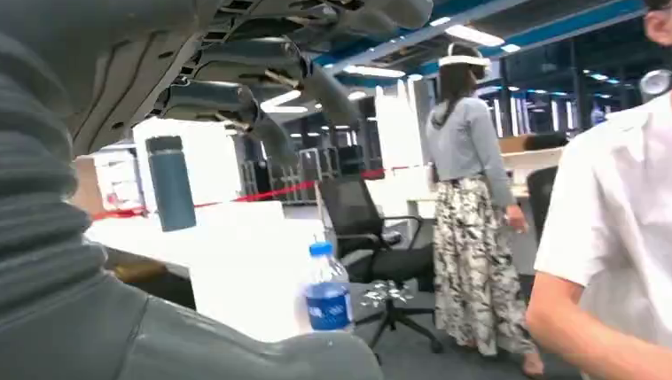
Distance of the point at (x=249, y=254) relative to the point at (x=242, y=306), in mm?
~72 mm
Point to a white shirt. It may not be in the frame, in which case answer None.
(x=642, y=233)
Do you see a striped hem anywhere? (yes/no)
no
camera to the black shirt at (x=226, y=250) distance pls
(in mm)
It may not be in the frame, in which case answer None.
None
